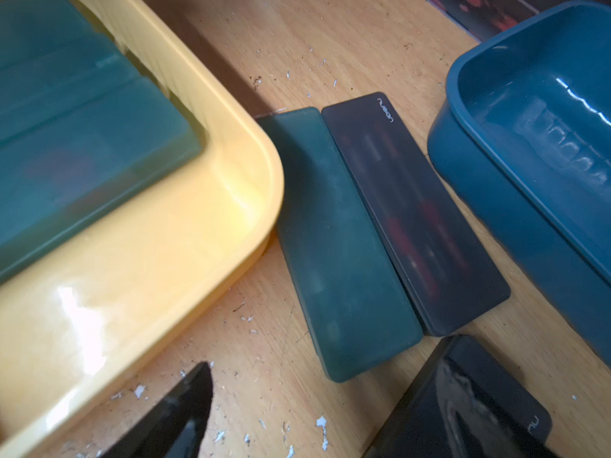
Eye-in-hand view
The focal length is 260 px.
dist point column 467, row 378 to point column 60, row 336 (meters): 0.232
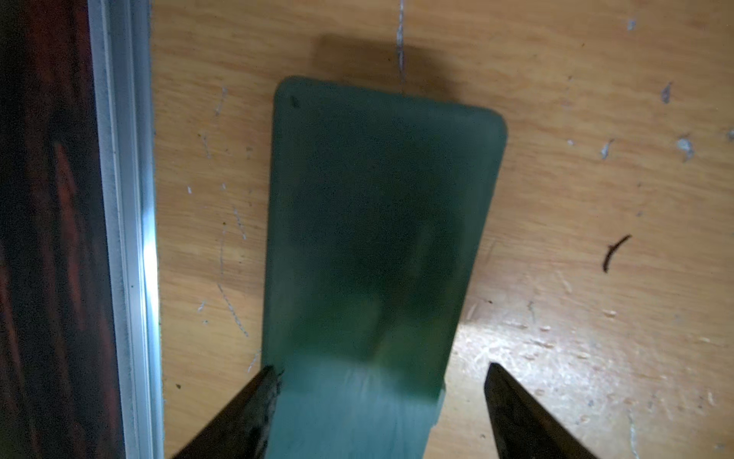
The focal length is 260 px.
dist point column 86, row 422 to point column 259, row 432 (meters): 0.227
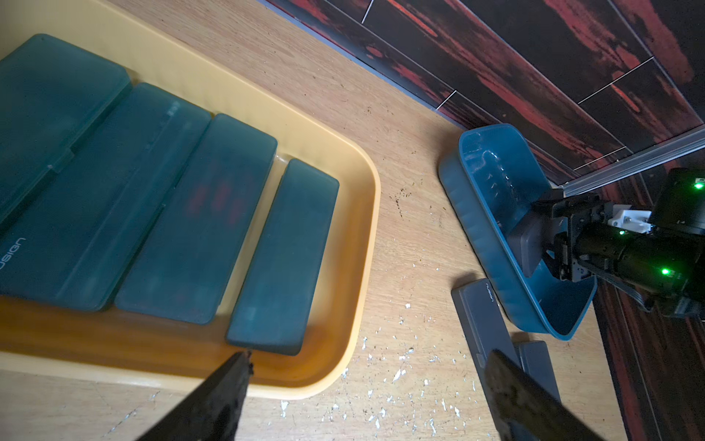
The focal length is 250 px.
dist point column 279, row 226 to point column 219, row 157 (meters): 0.091
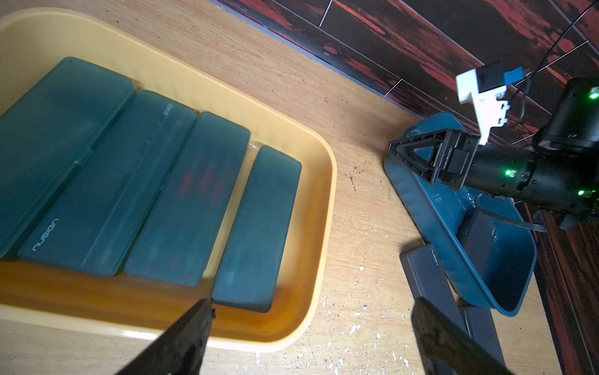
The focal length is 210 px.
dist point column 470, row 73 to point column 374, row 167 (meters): 0.212
